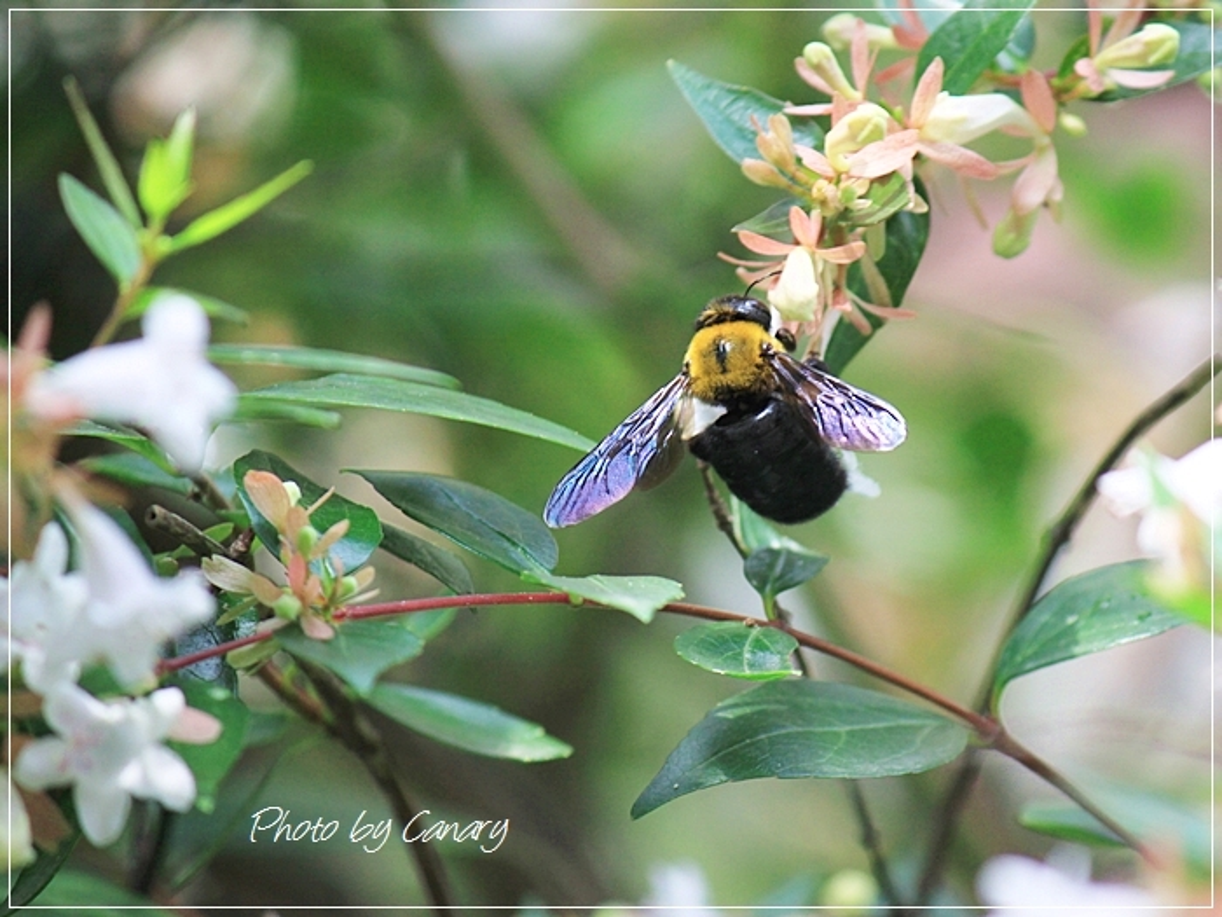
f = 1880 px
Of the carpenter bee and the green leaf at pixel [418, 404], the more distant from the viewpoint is the carpenter bee.
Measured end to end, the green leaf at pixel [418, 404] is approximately 3 cm.
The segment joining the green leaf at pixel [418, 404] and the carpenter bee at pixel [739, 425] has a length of 5 cm.
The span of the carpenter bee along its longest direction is 4 cm.
